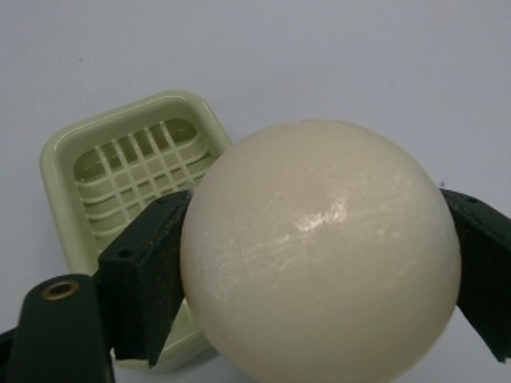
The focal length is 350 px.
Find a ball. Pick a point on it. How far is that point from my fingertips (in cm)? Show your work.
Where the fingertips would meet: pixel (305, 214), depth ≈ 11.4 cm
Ball: pixel (320, 260), depth ≈ 6.8 cm
Forward = object depth − fingertip depth = 6.8 − 11.4 = -4.6 cm
Right of the fingertips ≈ -0.1 cm
Down from the fingertips ≈ 0.6 cm
Total distance = √(forward² + right² + down²) = √((-4.6)² + (-0.1)² + 0.6²) = 4.6 cm
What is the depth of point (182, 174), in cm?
18.1
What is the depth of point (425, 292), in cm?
7.0
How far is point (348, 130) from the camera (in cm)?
8.2
